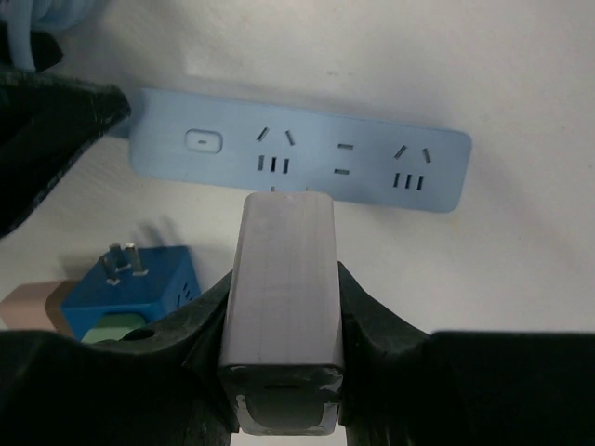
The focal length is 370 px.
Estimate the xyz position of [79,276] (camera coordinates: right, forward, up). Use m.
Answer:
(-0.163, 0.262, -0.040)

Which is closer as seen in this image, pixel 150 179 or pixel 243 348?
pixel 243 348

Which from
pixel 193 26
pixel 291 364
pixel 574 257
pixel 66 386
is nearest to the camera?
pixel 66 386

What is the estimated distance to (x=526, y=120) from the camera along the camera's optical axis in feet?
0.67

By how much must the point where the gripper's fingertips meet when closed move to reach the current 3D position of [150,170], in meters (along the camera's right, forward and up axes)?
(-0.073, 0.036, 0.044)

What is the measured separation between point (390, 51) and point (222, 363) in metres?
0.17

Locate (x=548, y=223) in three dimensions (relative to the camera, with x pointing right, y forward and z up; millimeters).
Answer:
(159, 235, -2)

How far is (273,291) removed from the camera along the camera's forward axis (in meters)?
0.09

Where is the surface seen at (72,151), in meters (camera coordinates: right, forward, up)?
(-0.096, 0.149, 0.029)

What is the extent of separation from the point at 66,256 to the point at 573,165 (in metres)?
0.34

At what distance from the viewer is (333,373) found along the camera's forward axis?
8.2 centimetres

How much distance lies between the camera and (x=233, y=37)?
18.6 centimetres

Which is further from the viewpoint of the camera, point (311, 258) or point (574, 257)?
point (574, 257)

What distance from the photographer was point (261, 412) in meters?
0.10

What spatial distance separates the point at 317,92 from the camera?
19.8cm

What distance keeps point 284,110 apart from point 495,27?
114 mm

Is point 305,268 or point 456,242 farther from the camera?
point 456,242

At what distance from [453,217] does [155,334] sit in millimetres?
205

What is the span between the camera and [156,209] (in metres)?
0.23

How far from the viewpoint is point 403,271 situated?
0.26 m

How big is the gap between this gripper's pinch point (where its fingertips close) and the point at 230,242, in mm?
107

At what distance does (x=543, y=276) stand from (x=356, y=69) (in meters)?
0.20

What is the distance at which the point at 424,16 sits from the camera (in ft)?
0.59

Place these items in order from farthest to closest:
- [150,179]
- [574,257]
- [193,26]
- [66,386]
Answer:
[574,257] → [150,179] → [193,26] → [66,386]

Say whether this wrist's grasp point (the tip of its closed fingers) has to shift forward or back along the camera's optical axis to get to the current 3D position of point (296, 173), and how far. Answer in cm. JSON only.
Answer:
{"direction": "forward", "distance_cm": 4.1}

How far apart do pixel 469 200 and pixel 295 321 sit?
18.0 cm

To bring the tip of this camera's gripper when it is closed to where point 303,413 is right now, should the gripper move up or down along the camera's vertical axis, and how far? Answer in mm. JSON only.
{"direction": "down", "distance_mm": 32}
